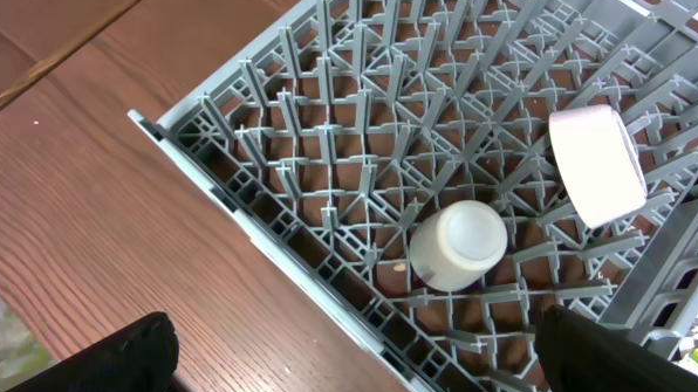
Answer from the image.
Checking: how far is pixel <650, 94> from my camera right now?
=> 41.8 centimeters
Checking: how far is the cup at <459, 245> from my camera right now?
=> 29.4 centimeters
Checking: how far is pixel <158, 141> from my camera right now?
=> 33.5 centimeters
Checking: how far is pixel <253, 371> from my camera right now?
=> 36.5 centimeters
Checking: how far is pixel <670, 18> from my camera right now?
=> 42.0 centimeters
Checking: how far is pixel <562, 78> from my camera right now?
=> 46.4 centimeters
